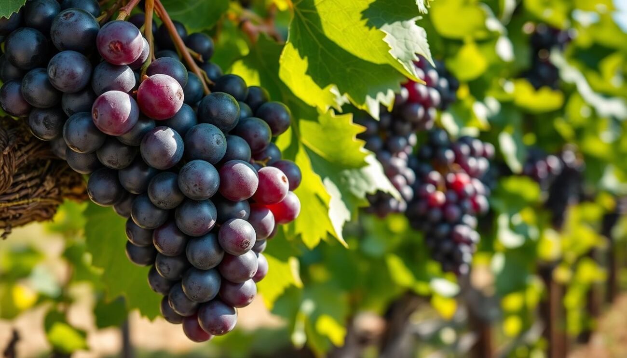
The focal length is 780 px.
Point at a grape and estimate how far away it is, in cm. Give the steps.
Location: (115, 112)
Opposite edges: (91, 110), (138, 115)
Apparent span = √((138 - 91)² + (115 - 110)²) = 47 px
Real span ≈ 1.7 cm
Distance from the camera = focal length · real span / apparent span = 780 · 1.7 / 47 = 28.2 cm
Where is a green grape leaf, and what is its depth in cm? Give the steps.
Location: (117, 261)
Opposite edges: (88, 206), (150, 318)
Apparent span = √((150 - 88)² + (318 - 206)²) = 128 px
Real span ≈ 6.2 cm
Distance from the camera = focal length · real span / apparent span = 780 · 6.2 / 128 = 37.8 cm
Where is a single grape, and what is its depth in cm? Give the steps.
Location: (74, 31)
Opposite edges: (50, 29), (98, 32)
Apparent span = √((98 - 50)² + (32 - 29)²) = 48 px
Real span ≈ 1.8 cm
Distance from the camera = focal length · real span / apparent span = 780 · 1.8 / 48 = 29.2 cm
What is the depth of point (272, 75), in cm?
38.2
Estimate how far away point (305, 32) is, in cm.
35.4
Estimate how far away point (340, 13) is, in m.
0.34
